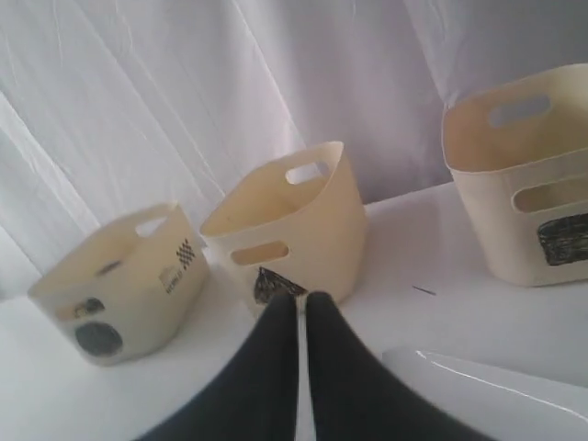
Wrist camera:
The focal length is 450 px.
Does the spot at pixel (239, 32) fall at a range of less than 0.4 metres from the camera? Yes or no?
no
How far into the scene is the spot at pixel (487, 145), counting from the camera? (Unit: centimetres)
62.4 centimetres or so.
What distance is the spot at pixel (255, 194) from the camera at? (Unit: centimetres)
Estimated at 75.3 centimetres.
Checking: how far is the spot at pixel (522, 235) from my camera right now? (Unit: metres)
That's 0.431 metres.
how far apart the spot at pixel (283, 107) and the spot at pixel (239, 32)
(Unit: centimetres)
That's roughly 14.6 centimetres.
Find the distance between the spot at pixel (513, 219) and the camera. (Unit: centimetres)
About 42.2 centimetres.
